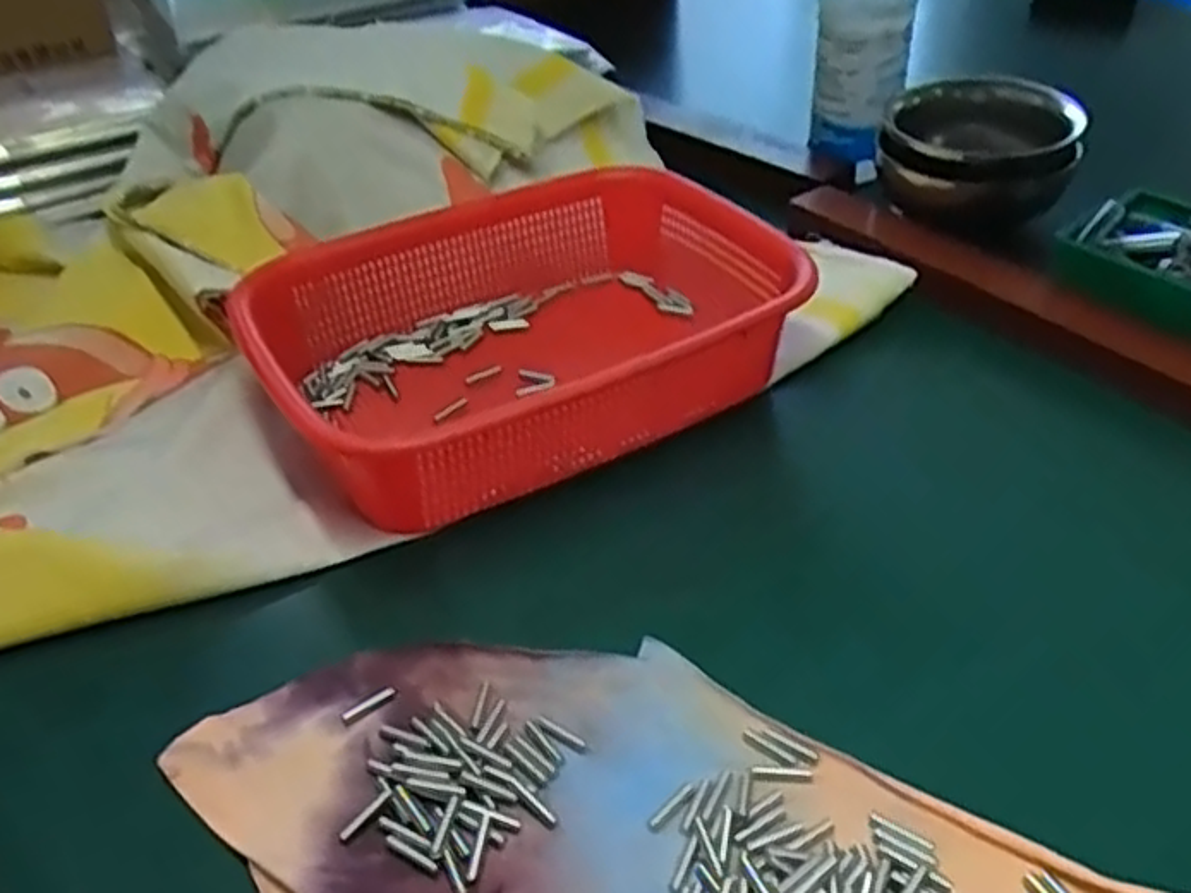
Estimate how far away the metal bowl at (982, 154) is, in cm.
68.5
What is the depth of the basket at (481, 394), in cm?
57.1
